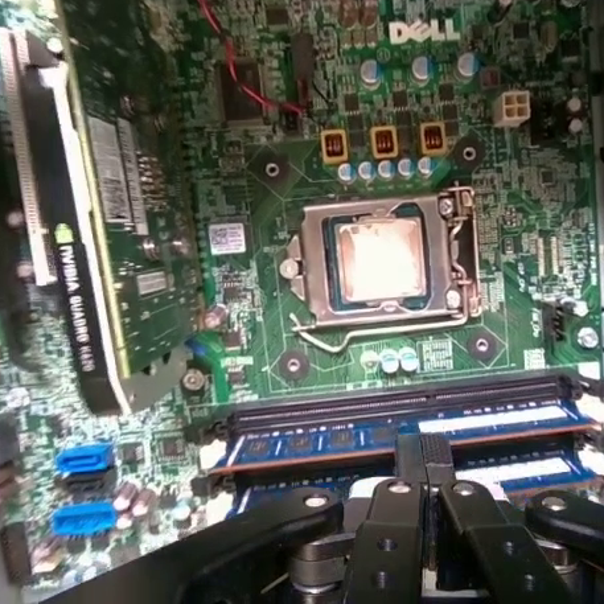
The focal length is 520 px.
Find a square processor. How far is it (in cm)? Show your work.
Location: (381, 250)
Endpoints: (339, 262), (423, 255)
Size in the image = sqrt((423 - 339)^2 + (262 - 255)^2) = 84 px
Physical size ≈ 3.2 cm
Depth = focal length * physical size / size in the image = 520 * 3.2 / 84 = 19.8 cm
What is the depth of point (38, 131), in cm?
12.5
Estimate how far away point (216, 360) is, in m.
0.20
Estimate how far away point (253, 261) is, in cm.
20.0
